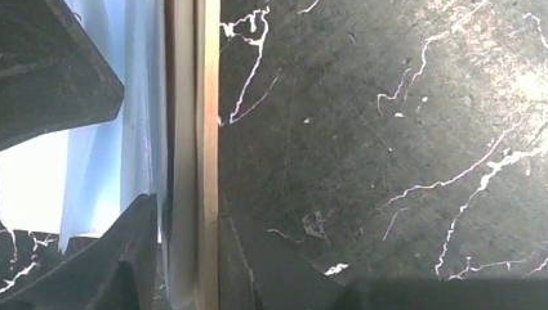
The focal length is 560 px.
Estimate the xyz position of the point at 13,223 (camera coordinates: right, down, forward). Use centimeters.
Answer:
(-11.0, 2.9, 22.3)

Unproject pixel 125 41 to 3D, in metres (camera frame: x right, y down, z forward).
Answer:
(-0.052, -0.039, 0.188)

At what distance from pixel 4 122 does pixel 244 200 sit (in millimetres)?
91

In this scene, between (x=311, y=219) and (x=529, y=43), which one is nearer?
(x=529, y=43)

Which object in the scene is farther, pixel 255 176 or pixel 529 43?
pixel 255 176

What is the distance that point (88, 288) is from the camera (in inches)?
3.37

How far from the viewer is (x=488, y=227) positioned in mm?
189

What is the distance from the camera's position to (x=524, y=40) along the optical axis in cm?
17.8

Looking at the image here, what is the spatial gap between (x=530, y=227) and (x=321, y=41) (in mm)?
87

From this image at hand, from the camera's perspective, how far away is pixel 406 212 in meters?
0.192

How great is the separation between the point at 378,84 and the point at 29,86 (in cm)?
10.9

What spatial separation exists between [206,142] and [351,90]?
7.7 cm

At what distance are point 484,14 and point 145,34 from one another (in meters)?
0.106

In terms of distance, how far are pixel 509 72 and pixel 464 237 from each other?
0.053 meters

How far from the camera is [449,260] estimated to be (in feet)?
0.631

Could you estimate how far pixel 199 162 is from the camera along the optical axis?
0.433 feet

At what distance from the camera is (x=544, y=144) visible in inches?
7.15

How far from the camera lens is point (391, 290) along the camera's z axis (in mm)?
42

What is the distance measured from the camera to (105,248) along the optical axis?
107 mm

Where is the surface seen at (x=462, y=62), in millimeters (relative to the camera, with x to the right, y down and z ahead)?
(57, -29, 182)
